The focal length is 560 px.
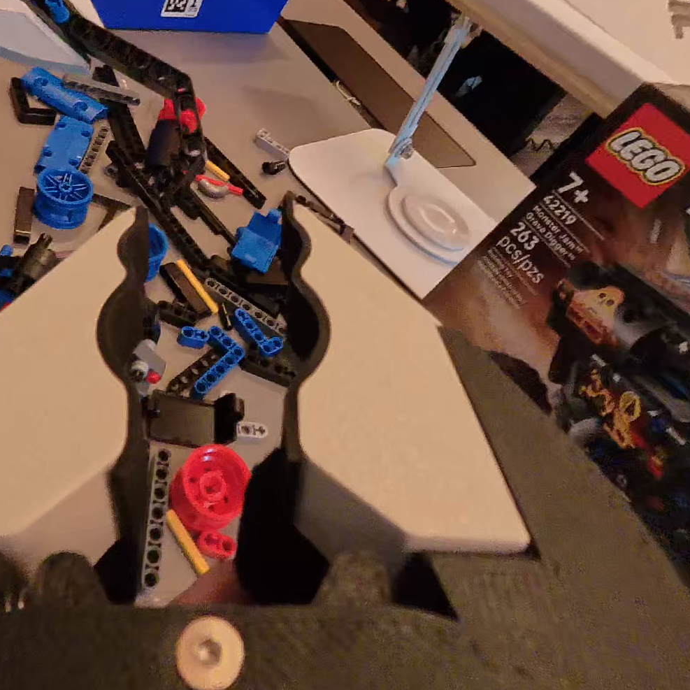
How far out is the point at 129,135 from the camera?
0.338 meters

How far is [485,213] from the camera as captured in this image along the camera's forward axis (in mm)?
539

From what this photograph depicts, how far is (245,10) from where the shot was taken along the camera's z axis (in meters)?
0.499

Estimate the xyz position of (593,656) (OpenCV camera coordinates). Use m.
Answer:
(0.021, 0.028, 0.065)

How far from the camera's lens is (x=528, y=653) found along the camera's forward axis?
0.207ft

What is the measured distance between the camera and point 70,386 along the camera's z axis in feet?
0.248

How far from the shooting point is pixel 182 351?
11.08 inches

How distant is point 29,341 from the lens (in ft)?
0.264

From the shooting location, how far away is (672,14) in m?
0.331

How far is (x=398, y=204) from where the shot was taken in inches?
18.23
